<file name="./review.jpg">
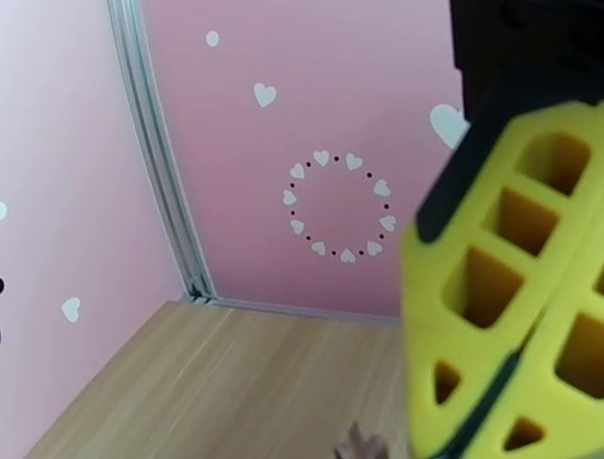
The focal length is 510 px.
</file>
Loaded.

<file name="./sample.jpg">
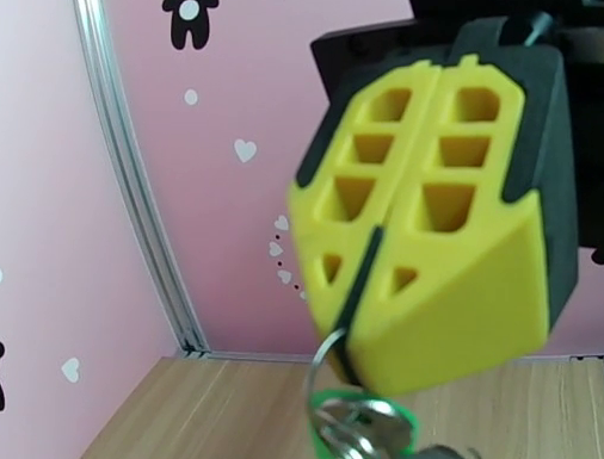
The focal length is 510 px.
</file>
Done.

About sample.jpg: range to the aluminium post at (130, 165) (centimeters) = 78.6
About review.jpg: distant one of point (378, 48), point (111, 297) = point (111, 297)
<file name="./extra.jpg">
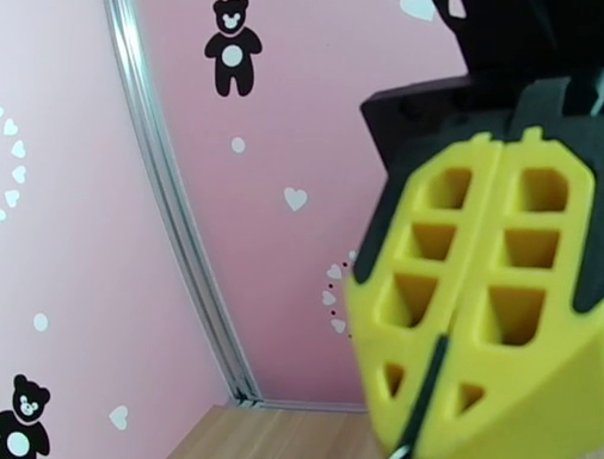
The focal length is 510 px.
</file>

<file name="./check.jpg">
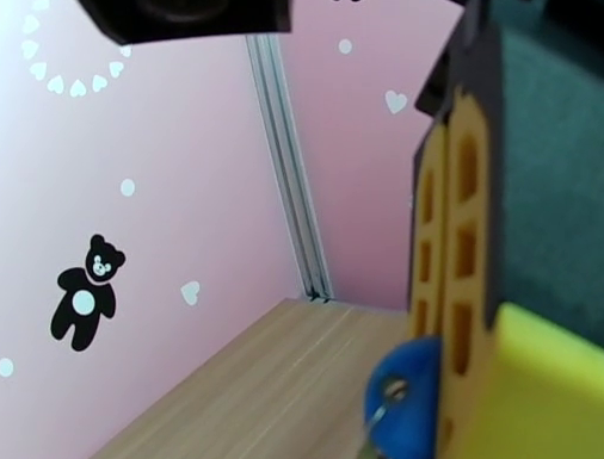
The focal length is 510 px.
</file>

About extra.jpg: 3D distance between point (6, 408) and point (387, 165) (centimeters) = 59.5
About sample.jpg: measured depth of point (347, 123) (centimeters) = 10.3
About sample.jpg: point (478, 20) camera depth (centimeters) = 10.2
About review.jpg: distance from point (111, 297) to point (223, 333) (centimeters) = 19.4
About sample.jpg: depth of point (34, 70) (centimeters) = 63.9
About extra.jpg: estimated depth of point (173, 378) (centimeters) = 76.8
